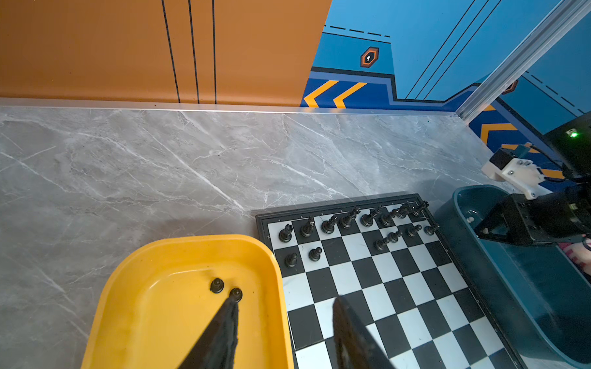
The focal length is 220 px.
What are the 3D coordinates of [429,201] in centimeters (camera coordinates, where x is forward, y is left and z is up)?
(46.1, -27.2, -3.2)

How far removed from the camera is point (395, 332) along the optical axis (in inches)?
11.06

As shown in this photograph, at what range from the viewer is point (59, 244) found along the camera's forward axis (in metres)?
0.248

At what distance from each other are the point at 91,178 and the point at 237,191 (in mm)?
204

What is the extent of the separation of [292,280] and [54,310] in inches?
10.05

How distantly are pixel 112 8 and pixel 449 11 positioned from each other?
62.6cm

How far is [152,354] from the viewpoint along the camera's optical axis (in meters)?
0.218

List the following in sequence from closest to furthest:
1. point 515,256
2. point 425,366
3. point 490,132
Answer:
1. point 425,366
2. point 515,256
3. point 490,132

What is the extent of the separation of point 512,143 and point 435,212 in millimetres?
465

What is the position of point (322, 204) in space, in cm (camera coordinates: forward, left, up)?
(38.3, -4.5, -3.2)

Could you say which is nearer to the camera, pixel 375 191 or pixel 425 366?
pixel 425 366

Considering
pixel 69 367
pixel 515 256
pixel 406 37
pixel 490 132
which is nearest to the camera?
pixel 69 367

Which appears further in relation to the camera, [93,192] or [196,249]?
[93,192]

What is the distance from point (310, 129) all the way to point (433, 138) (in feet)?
1.156

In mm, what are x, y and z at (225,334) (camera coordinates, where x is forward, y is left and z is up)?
(74, 24, -48)

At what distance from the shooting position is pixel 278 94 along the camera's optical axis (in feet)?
1.673

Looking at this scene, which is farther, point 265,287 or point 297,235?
point 297,235

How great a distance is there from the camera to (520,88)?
0.644 meters

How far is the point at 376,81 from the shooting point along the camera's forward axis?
0.567 meters

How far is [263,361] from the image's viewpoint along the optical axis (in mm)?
240

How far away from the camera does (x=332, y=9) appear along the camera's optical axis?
403mm

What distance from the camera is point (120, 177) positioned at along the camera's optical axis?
31.2 centimetres

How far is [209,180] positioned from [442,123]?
26.13 inches
